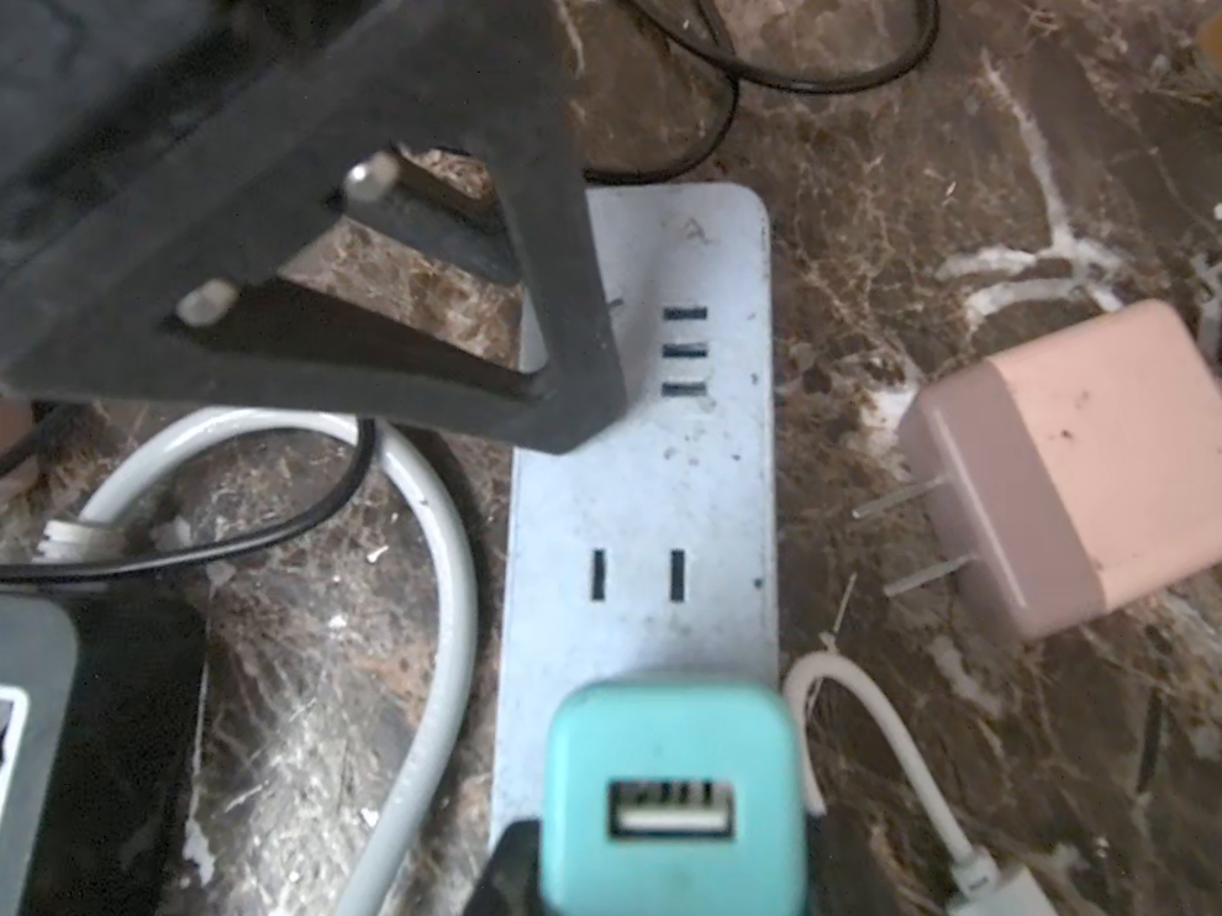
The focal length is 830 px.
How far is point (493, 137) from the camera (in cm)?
8.4
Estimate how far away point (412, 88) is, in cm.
7.5
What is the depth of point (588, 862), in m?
0.079
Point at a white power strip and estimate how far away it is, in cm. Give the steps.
Position in the image: (637, 588)
Opposite edges: (510, 505), (774, 518)
Size in the image = √((774 - 510)² + (518 - 505)²) = 264 px
True size ≈ 4.3 cm
Distance = focal length · true size / size in the image = 830 · 4.3 / 264 = 13.5 cm
